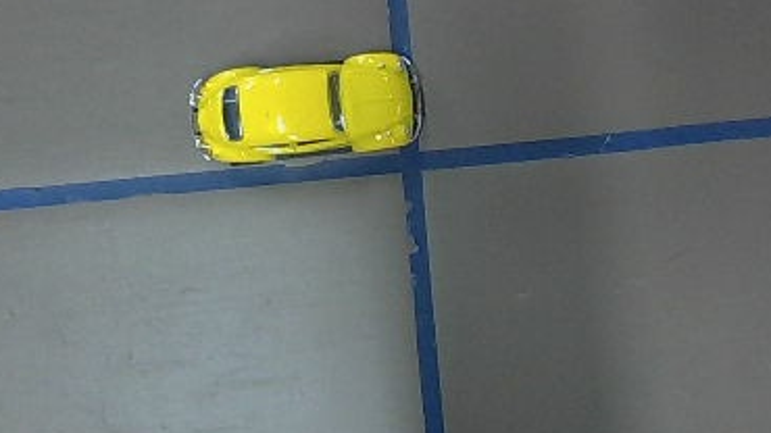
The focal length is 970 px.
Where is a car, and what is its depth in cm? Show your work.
Pixel: (355, 105)
Edge pixels: (191, 119), (422, 97)
Span in the image = sqrt((422 - 191)**2 + (119 - 97)**2) = 232 px
Actual span ~ 11.3 cm
Distance = focal length * actual span / span in the image = 970 * 11.3 / 232 = 47.2 cm
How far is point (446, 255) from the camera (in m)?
0.50
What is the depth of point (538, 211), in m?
0.50
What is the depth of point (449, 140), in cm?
49.7
